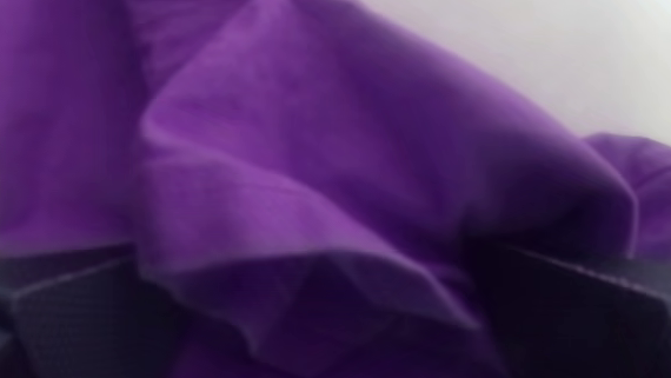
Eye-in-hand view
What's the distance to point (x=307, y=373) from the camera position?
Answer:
It's roughly 9.3 cm from the lens.
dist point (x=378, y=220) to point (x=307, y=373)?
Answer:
My estimate is 4.2 cm.
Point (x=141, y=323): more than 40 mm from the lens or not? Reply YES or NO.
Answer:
YES
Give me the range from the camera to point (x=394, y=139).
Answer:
Somewhere near 8.7 cm.
